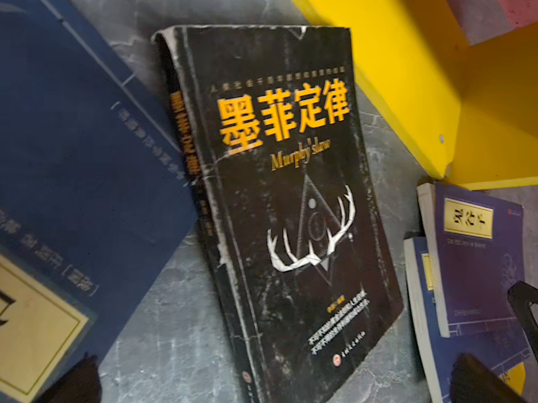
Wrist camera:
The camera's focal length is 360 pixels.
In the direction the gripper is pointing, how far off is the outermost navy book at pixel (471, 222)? 24.5 centimeters
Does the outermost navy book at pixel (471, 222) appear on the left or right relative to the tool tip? right
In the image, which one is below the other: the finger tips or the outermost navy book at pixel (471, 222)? the finger tips
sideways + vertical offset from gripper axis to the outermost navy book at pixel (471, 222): right 20.7 centimeters and down 12.1 centimeters
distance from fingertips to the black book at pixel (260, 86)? 14.3 centimeters
